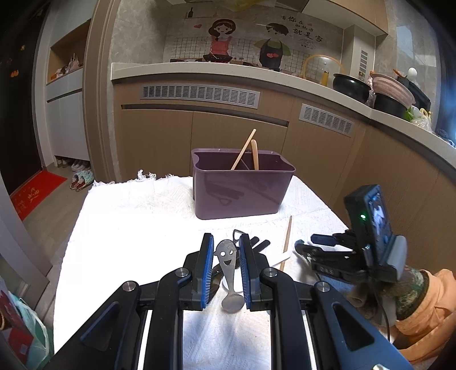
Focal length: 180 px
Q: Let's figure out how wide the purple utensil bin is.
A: 4.8 inches
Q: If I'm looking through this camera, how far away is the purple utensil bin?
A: 11.7 inches
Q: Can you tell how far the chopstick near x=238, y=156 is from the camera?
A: 13.6 inches
